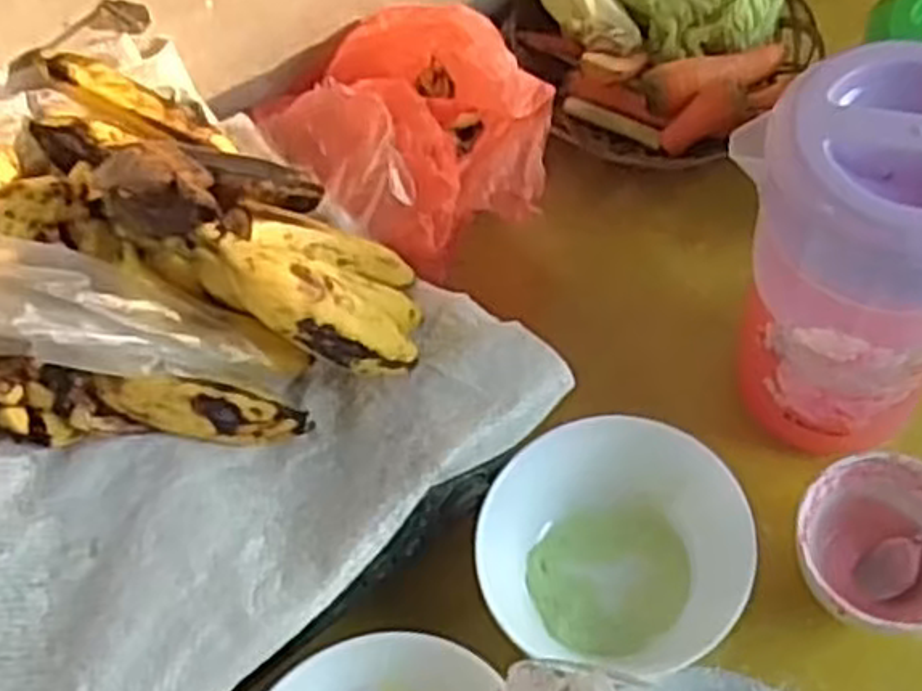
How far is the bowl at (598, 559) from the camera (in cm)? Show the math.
Edge pixels: (473, 543), (757, 543)
Actual size ≈ 15.6 cm
Size in the image = 757 - 473 = 284 px
Focal length ≈ 1070 px
Distance from the camera = focal length · actual size / size in the image = 1070 · 15.6 / 284 = 58.8 cm
